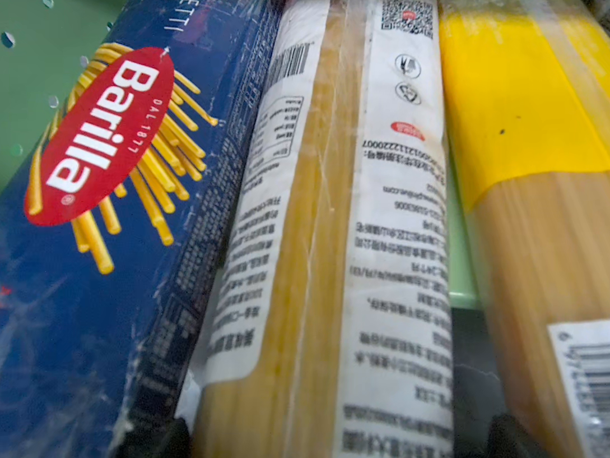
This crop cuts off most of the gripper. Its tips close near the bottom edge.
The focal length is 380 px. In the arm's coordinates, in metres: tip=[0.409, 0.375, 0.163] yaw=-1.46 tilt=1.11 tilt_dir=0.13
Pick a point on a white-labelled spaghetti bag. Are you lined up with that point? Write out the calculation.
White-labelled spaghetti bag: pixel (317, 220)
Where the gripper would land, going straight down: (331, 433)
Error right in the picture ≈ -0.003 m
Error up in the picture ≈ 0.050 m
Picture right, in the arm's axes = (cos(yaw), sin(yaw)) = (cos(-1.46), sin(-1.46)) = (0.111, -0.994)
Picture up, in the arm's axes = (-sin(yaw), cos(yaw)) = (0.994, 0.111)
Move = error right × picture right + error up × picture up = -0.003 × (0.111, -0.994) + 0.050 × (0.994, 0.111) = (0.049, 0.009) m
Goal = tip + move = (0.409, 0.375) + (0.049, 0.009) = (0.458, 0.384) m
Length of the move = √(0.049² + 0.009²) = 0.050 m
Lined up (within 0.02 m)? 0.050 ≥ 0.02, so no
